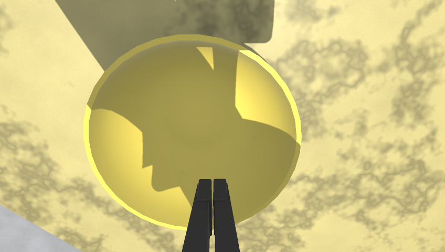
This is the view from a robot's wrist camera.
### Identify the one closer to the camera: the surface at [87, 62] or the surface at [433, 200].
The surface at [87, 62].

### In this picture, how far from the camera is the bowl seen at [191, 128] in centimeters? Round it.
Around 23 cm.

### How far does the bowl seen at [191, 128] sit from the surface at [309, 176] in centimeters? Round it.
Around 11 cm.

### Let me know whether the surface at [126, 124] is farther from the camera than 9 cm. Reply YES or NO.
YES.

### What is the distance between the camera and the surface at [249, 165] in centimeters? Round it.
Around 22 cm.

